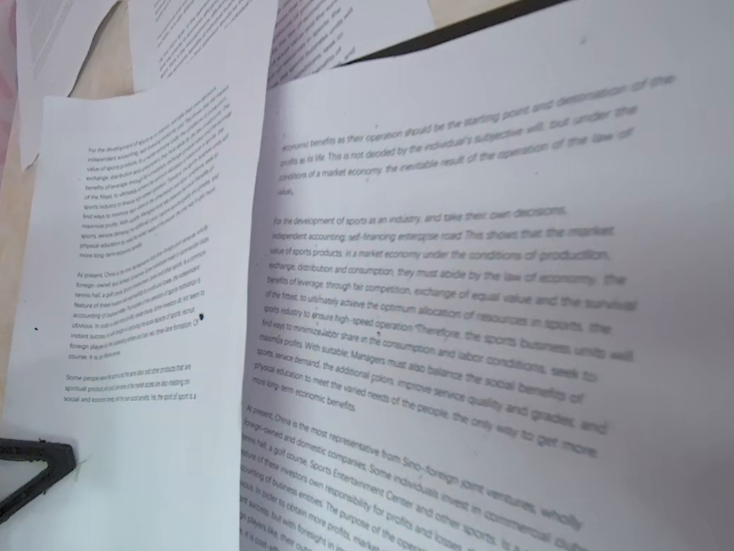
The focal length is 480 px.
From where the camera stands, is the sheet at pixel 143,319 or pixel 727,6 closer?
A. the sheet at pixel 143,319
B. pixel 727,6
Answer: B.
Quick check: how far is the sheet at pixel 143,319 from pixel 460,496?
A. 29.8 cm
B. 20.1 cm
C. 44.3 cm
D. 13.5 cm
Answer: B.
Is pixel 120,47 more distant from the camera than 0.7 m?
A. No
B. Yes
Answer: A.
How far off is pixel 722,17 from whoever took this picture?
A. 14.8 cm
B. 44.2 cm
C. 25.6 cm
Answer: A.
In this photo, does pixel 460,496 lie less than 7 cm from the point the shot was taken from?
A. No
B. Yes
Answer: A.
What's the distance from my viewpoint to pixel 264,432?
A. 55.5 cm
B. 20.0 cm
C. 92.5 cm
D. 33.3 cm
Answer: B.
